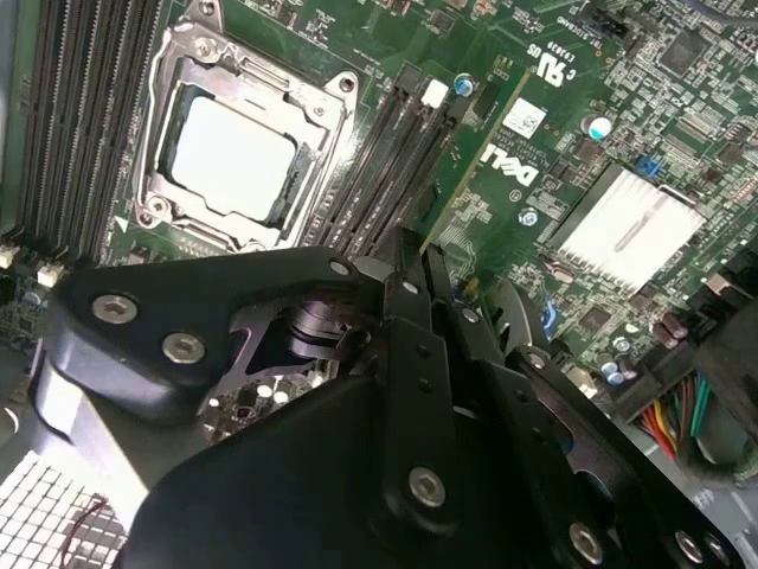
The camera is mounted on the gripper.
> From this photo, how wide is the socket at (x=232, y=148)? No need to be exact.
Something like 3 inches.
